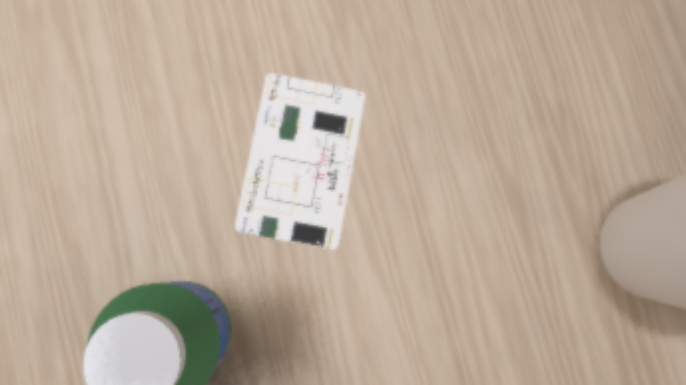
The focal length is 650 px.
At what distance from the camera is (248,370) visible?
0.32 metres

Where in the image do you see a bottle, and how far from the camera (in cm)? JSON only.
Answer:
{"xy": [154, 348], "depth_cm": 20.8}

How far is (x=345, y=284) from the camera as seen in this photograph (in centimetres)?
33.3

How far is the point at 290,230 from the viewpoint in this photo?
333 millimetres

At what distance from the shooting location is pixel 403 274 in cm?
33.7

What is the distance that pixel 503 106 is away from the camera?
355 millimetres

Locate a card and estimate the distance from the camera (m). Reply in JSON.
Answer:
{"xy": [300, 162], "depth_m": 0.338}

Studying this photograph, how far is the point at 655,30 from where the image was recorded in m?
0.37
